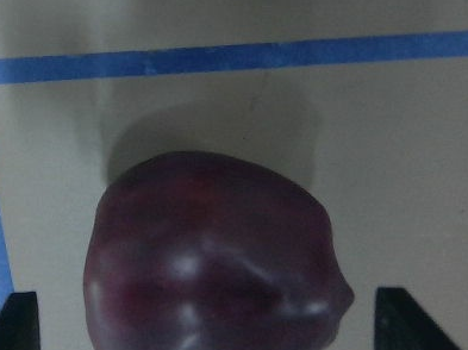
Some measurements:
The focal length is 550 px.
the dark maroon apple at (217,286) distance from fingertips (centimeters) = 0.7
